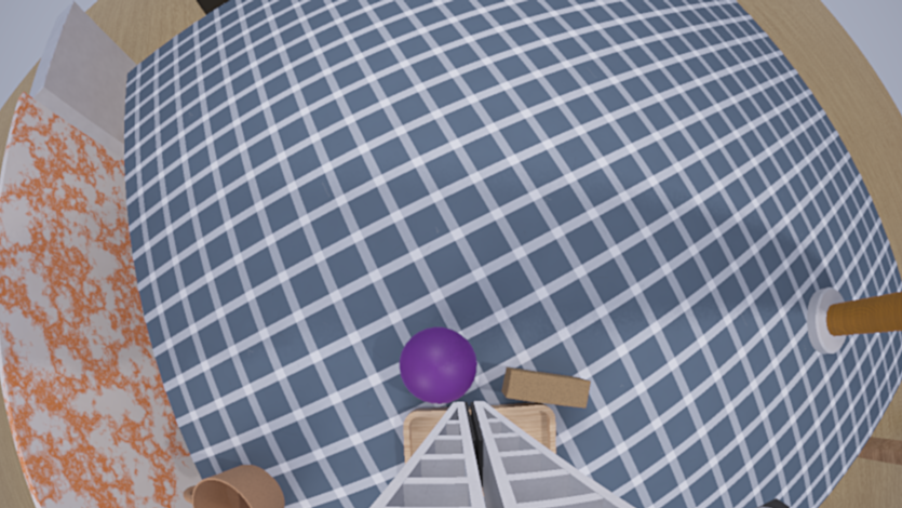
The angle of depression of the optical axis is 77°.
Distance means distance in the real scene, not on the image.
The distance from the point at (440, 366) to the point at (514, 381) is 7 centimetres.
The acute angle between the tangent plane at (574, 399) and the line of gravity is 90°.
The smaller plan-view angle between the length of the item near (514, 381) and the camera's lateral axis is 11°.
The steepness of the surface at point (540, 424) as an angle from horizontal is 0°.
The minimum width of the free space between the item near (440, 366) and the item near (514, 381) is 3 centimetres.
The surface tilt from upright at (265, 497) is 3°.
